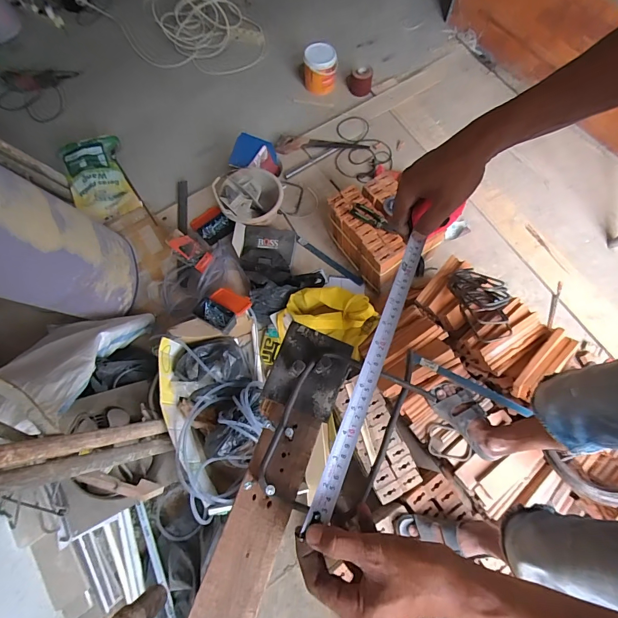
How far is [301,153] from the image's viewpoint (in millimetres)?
1684

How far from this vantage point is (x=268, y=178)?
4.750ft

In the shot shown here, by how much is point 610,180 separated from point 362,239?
1192 mm

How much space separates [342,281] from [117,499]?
3.435 feet

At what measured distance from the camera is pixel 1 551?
97.7 cm

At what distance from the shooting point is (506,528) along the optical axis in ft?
2.17

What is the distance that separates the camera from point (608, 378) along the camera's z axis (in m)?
0.59

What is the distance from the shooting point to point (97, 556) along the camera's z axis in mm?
1099

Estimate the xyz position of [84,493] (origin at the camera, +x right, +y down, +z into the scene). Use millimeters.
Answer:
(-616, 505, 997)

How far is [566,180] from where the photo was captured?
1.61 m

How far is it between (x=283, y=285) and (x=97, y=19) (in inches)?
77.32

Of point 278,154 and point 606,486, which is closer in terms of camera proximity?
point 606,486

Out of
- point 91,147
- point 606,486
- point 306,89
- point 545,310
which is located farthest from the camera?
point 306,89

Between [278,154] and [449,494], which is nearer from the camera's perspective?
[449,494]

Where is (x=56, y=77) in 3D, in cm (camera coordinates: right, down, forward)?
(-128.6, -118.0, 185.6)

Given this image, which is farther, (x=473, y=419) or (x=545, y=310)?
(x=545, y=310)

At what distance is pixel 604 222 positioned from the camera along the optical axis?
5.215 feet

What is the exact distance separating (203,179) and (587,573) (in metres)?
1.99

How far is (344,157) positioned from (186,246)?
84.8cm

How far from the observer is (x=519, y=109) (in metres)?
0.35

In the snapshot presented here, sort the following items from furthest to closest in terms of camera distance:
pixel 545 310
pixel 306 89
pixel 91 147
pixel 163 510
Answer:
pixel 306 89 → pixel 91 147 → pixel 545 310 → pixel 163 510

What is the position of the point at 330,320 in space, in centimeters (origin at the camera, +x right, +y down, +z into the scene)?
(7.6, 4.1, 127.8)

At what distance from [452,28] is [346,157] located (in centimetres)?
99.5
